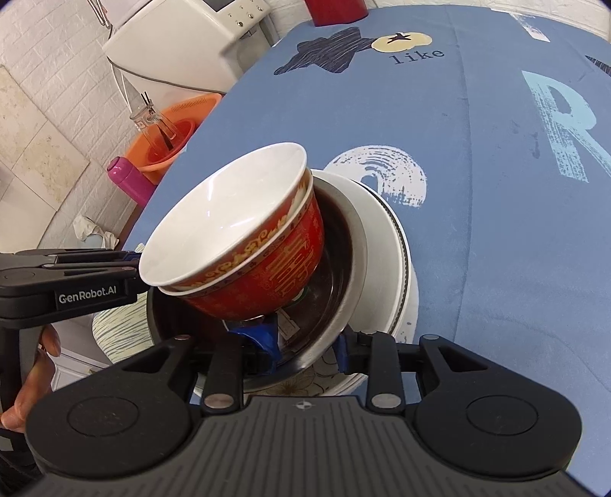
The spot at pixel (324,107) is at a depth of 32.9cm.
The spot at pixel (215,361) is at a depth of 7.2cm.
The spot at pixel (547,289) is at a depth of 14.5cm.
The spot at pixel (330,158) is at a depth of 27.8cm.
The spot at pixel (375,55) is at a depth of 36.3cm.
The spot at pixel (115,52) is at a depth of 56.0cm.
